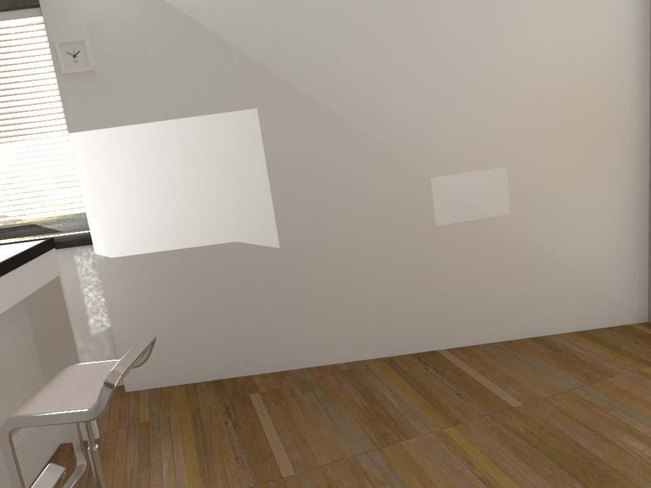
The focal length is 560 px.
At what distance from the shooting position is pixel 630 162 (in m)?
3.44

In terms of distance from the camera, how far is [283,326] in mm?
3568

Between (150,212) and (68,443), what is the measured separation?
1358 millimetres

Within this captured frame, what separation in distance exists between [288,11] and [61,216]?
11.2 m

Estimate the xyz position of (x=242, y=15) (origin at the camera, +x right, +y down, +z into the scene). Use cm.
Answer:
(-46, -128, 315)

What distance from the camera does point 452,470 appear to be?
2.46 m

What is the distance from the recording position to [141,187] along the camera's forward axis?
10.9 feet

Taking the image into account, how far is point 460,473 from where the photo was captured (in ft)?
7.98

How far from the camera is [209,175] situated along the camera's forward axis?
334cm

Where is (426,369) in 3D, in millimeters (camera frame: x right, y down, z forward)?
(613, 759, 3410)

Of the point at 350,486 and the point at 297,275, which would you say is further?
the point at 297,275

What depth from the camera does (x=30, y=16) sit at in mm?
3363

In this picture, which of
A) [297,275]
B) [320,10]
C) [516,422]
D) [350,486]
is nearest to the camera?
[350,486]

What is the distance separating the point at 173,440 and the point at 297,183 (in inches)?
62.4

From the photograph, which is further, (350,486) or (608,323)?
(608,323)

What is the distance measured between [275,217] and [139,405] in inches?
55.3

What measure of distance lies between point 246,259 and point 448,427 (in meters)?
1.52

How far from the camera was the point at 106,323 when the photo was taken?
3624mm

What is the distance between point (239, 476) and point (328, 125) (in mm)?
1948

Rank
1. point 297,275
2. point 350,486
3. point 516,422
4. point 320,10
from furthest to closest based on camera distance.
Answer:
1. point 297,275
2. point 320,10
3. point 516,422
4. point 350,486

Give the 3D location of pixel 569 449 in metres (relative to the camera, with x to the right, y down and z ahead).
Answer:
(1.08, 0.91, 2.50)

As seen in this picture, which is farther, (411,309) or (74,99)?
(411,309)

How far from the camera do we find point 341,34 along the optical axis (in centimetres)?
320
